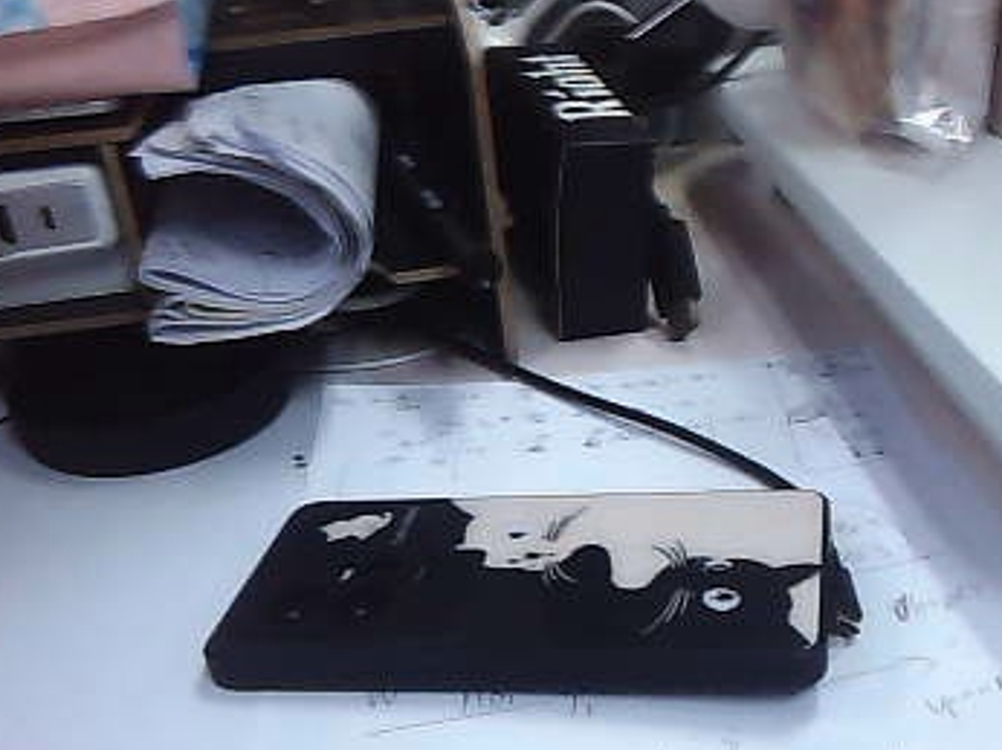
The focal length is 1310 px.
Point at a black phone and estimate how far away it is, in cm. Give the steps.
Location: (534, 595)
Edges: (241, 592), (829, 592)
Size in the image = 829 - 241 = 588 px
True size ≈ 16.5 cm
Depth = focal length × true size / size in the image = 1310 × 16.5 / 588 = 36.8 cm
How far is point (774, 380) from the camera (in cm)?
49.3
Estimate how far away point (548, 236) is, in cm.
51.6
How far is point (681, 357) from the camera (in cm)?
51.5
